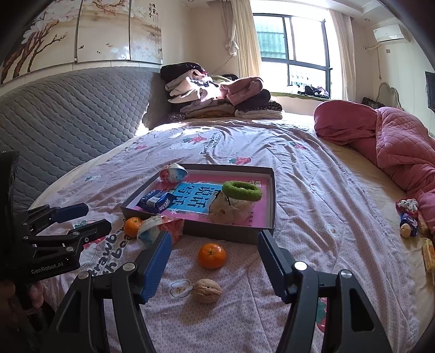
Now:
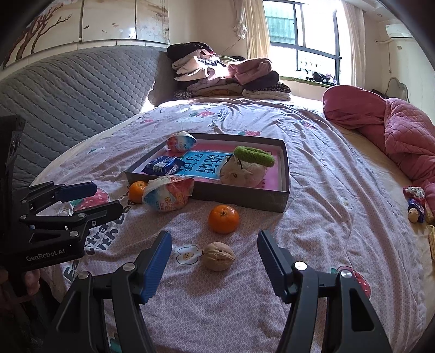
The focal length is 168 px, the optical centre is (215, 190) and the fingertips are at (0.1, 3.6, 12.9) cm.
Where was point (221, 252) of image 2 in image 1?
[209, 288]
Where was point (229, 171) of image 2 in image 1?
[217, 208]
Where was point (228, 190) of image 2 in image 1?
[216, 228]
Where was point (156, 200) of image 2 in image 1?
[150, 240]
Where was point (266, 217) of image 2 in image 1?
[252, 252]
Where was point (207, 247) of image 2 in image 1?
[196, 284]
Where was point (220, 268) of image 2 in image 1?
[208, 301]
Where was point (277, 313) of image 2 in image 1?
[260, 339]
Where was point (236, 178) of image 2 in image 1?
[224, 214]
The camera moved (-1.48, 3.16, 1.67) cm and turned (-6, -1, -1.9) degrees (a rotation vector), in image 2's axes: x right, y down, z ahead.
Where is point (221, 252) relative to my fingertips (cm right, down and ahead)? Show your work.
Same point in image 1: (209, 288)
Lens distortion: too large to triangulate
Estimated depth ≈ 16.8 cm
Right of the camera ≈ 0.6 cm
Down from the camera ≈ 6.6 cm
From the fingertips = (right, down, depth) - fingertips = (0.6, 6.6, 16.8) - (0.1, 3.6, 12.9) = (0.5, 3.0, 3.9) cm
Is that point where the fingertips would close? no
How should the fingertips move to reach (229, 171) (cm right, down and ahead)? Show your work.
Same point in image 1: (217, 208)
Lens distortion: small
Corrected for the turn = (217, 208) rotated by (6, 1, 1.9) degrees = (220, 190)
Disparity in y = 190 - 171 = 19 px
Pixels from centre = 190 - 190 = 0 px
Depth = (focal length * move down - pixels from centre * move ahead) / disparity = (168 * 3.16 - 0 * 1.67) / 19 = (530.88 - 0) / 19 = 530.88 / 19 = 27.9 cm
Right of the camera = (x - centre x) * depth / focal length = (229 - 215) * 27.9 / 168 = 2.3 cm
Down from the camera = (y - centre y) * depth / focal length = (171 - 190) * 27.9 / 168 = -3.2 cm
From the fingertips = (right, down, depth) - fingertips = (2.3, -3.2, 27.9) - (0.1, 3.6, 12.9) = (2.2, -6.8, 15.0) cm
Is that point where the fingertips would close? no
